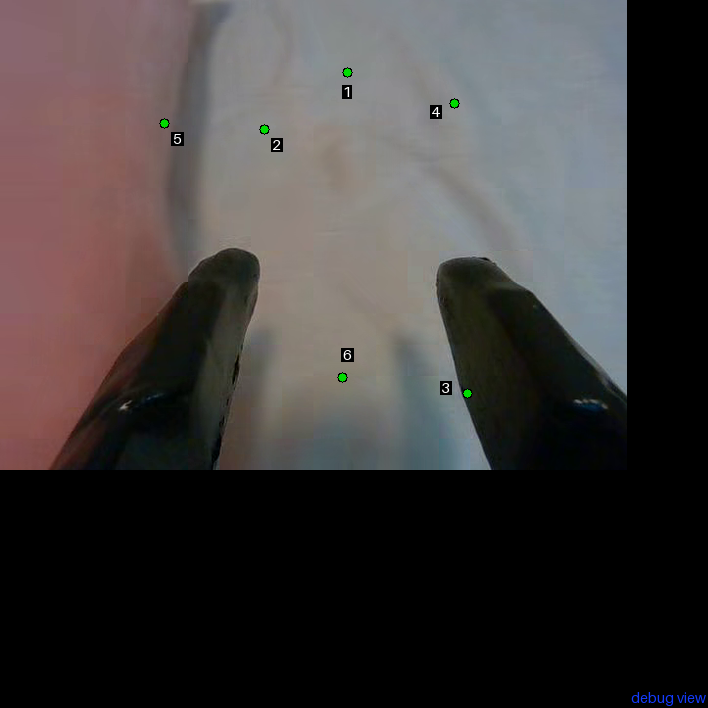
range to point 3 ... 0.086 meters
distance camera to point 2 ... 0.237 meters
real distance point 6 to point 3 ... 0.076 meters
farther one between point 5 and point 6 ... point 5
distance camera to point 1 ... 0.267 meters
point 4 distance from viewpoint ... 0.247 meters
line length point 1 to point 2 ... 0.075 meters
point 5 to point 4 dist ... 0.176 meters
